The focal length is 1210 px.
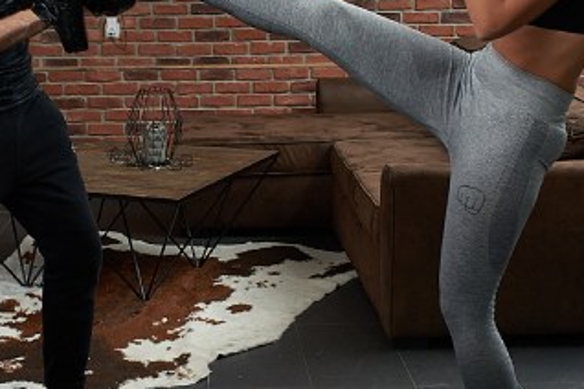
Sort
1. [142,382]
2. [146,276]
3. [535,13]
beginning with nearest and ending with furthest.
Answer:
[535,13] → [142,382] → [146,276]

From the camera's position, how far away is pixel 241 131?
17.4 feet

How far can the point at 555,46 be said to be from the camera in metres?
2.38

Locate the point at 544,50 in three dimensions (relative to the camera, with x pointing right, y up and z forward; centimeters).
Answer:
(49, 28, 239)

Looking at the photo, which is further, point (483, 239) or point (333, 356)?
point (333, 356)

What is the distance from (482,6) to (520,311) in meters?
1.66

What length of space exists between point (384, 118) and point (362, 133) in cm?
38

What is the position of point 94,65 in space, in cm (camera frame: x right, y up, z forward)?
(-99, 65, 604)

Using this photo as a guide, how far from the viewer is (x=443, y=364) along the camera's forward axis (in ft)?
12.0

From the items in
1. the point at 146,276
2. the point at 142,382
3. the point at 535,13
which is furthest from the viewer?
the point at 146,276

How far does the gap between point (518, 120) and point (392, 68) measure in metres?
0.27

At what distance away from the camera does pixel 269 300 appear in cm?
424

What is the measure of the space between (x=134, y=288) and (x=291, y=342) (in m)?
0.74

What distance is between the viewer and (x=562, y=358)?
3728 mm

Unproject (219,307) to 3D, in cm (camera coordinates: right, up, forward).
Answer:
(-25, -38, 413)

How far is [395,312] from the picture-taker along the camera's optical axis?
373 cm

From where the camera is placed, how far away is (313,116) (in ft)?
18.4

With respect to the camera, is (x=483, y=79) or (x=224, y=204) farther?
(x=224, y=204)

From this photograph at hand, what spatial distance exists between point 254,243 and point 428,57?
8.54 ft

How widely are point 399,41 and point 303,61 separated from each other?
373 cm

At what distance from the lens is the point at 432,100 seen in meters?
2.50

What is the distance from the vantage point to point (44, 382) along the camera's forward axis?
3227 mm
